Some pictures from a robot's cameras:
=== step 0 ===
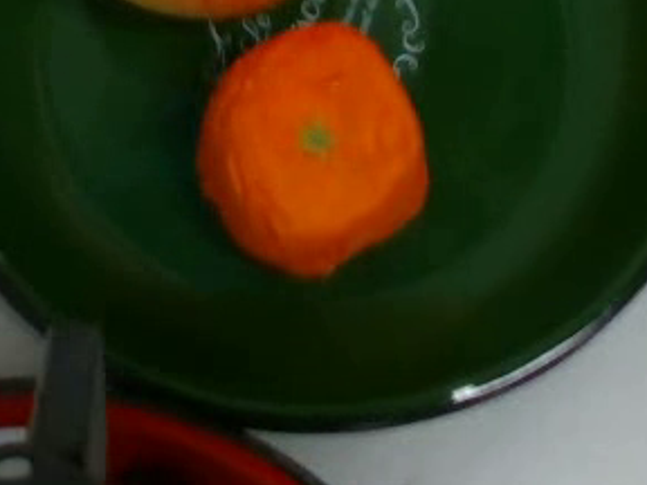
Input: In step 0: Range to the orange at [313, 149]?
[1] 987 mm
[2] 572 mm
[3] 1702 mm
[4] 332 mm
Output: 4
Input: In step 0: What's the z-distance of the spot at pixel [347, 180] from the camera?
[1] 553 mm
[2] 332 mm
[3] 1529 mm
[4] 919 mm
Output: 2
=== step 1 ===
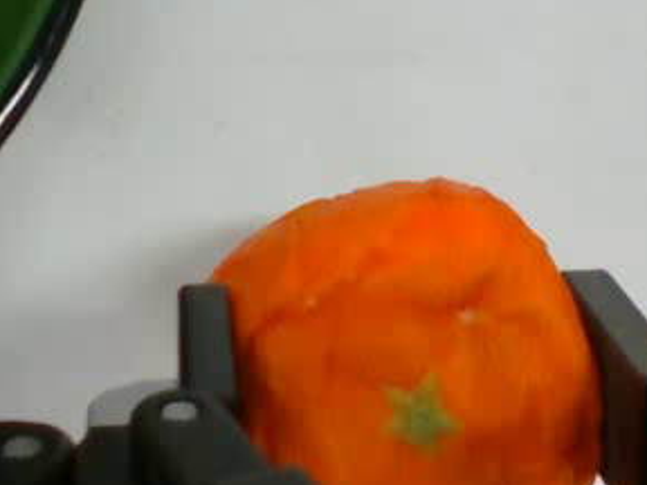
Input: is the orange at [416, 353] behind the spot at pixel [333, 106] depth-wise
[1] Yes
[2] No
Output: 2
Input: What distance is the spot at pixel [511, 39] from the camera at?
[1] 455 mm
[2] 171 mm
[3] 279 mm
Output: 3
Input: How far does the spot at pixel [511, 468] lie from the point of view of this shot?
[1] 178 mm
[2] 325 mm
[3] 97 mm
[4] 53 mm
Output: 1
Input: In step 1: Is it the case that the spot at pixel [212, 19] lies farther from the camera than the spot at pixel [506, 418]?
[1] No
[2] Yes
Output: 2
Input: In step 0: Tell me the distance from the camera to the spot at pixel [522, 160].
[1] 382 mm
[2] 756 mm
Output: 1
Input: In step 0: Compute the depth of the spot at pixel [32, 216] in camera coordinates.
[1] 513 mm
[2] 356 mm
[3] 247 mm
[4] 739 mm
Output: 2
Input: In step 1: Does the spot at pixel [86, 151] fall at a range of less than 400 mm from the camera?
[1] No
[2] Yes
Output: 2
